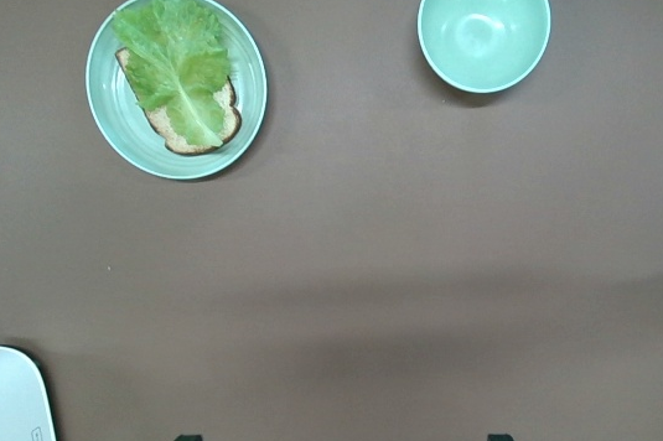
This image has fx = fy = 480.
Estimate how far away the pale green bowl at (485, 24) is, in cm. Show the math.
Actual size ≈ 13.6 cm
Opposite edges: (417, 27), (550, 27)
Size in the image = 550 - 417 = 133 px
Depth = focal length × actual size / size in the image = 480 × 13.6 / 133 = 49.1 cm
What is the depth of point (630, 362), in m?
0.598
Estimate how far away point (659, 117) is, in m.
0.548
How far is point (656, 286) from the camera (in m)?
0.581
